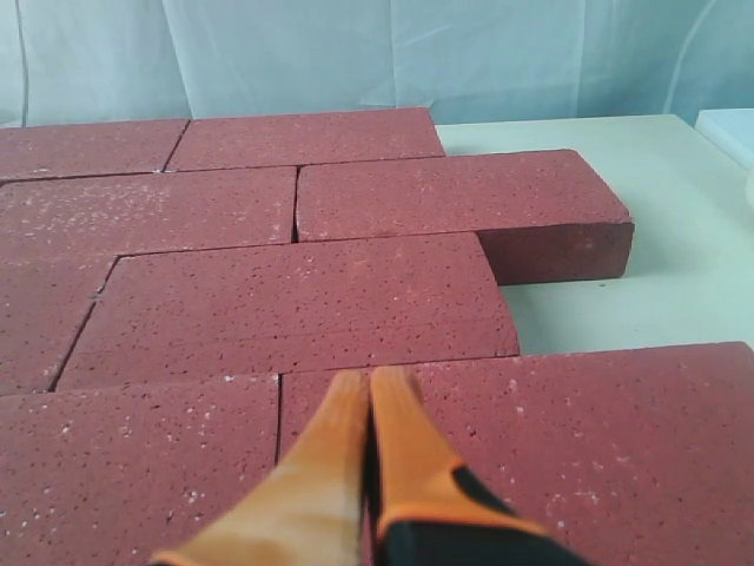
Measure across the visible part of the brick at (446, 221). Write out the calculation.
True size ≈ 23.0 cm
Endpoints: (298, 231), (627, 211)
Size in pixels = sqrt((627 - 298)^2 + (231 - 211)^2) = 330 px
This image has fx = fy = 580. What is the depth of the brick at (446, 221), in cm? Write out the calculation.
Depth = focal length * true size / size in pixels = 580 * 23.0 / 330 = 40.4 cm
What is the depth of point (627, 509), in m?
0.23
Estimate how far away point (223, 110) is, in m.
0.69
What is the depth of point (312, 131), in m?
0.55
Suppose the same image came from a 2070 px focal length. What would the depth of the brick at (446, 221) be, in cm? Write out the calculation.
Depth = focal length * true size / size in pixels = 2070 * 23.0 / 330 = 144.3 cm
